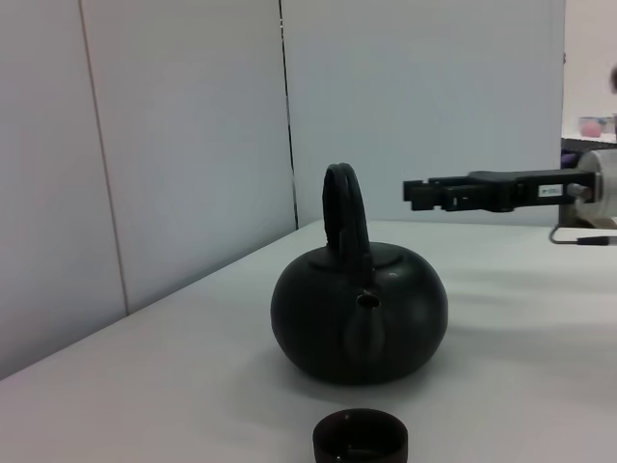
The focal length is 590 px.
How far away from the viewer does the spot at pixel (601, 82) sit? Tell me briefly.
Close to 211 cm.
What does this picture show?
A black kettle with an upright handle stands on a white surface behind a small dark cup, with pale panels behind and part of a robot arm or gripper at the right.
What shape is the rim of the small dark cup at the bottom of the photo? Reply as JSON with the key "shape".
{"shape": "round"}
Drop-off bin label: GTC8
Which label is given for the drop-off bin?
The drop-off bin's label is GTC8.
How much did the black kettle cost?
Can't tell from the photo.
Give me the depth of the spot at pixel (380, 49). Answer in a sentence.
Its depth is about 85 cm.
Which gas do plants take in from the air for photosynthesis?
Carbon dioxide
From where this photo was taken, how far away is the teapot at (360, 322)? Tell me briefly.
Around 38 cm.
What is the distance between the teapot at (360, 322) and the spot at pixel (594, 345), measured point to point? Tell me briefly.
About 21 cm.
